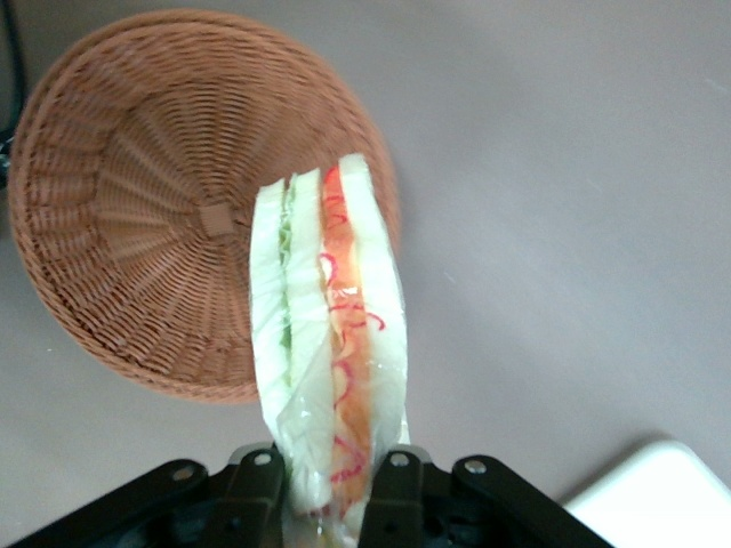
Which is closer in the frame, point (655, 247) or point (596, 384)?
point (655, 247)

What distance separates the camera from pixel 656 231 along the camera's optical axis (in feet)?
1.21

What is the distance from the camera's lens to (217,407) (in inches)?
16.88

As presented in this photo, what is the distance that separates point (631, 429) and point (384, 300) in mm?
388

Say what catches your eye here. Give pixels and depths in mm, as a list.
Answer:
- sandwich [329,343]: 138 mm
- basket [137,228]: 372 mm

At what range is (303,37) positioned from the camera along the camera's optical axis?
1.129 ft

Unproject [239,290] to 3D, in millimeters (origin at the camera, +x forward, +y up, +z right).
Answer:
(380, -9, -111)

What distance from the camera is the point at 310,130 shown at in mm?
346

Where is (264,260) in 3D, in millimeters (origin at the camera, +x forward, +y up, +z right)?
(163, 7, -38)

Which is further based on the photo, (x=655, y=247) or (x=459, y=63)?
(x=655, y=247)

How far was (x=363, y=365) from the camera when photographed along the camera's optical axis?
0.438ft

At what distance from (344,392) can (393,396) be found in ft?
0.05

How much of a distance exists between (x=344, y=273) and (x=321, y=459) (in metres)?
0.06

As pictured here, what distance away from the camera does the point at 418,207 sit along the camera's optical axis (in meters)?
0.37

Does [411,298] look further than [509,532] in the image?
Yes

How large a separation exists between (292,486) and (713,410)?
449 millimetres

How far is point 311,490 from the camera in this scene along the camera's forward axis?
118 mm

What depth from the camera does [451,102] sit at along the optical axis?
0.35 m
